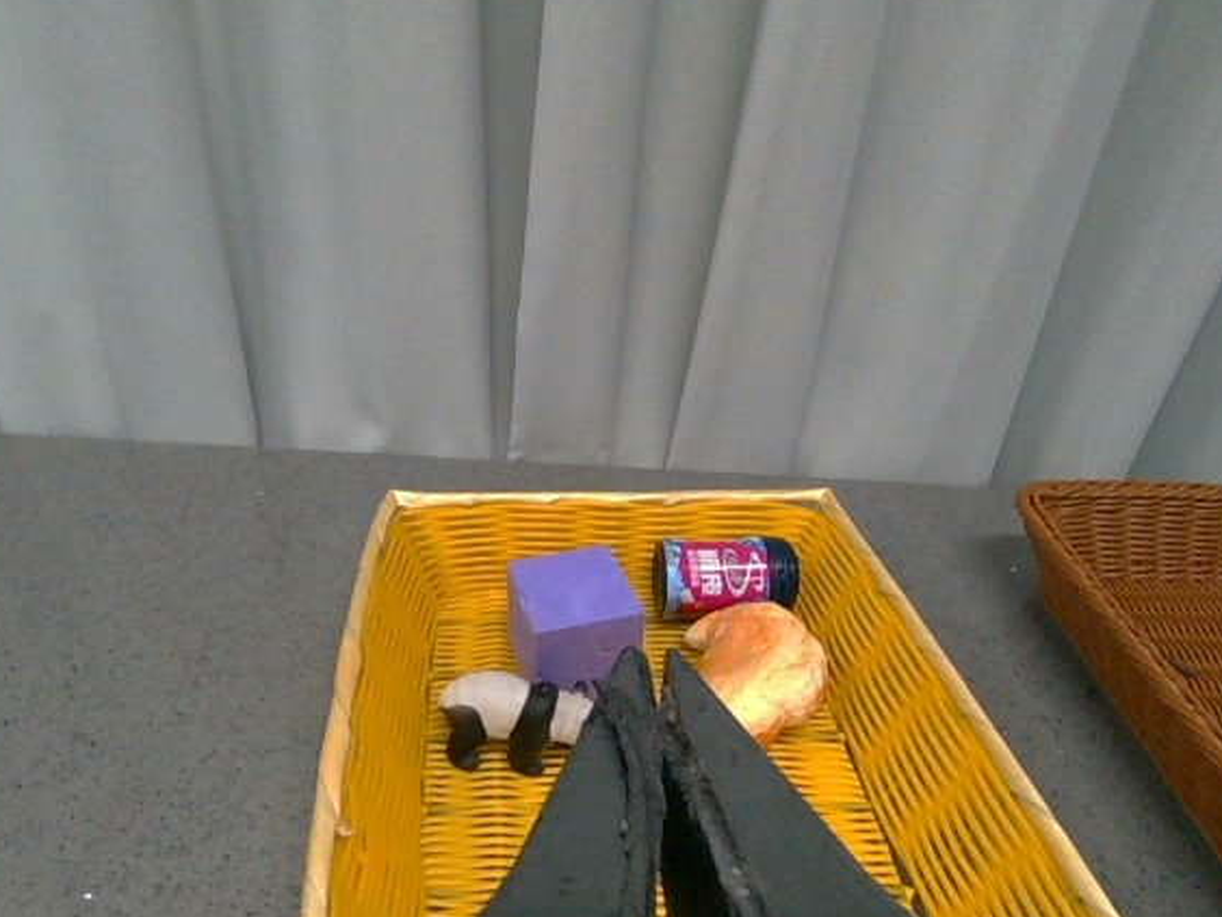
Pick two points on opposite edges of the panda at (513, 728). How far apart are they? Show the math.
Real size ≈ 4.5 cm
Edges: (511, 767), (518, 676)
Size in the image = √((518 − 511)² + (767 − 676)²) = 91 px
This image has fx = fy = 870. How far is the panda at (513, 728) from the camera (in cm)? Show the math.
Distance = focal length × real size ÷ size in the image = 870 × 4.5 ÷ 91 = 43.0 cm
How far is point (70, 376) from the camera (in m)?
0.64
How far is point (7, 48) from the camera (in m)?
0.52
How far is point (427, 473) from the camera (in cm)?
65.6
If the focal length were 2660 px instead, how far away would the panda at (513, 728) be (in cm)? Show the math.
Distance = focal length × real size ÷ size in the image = 2660 × 4.5 ÷ 91 = 131.5 cm
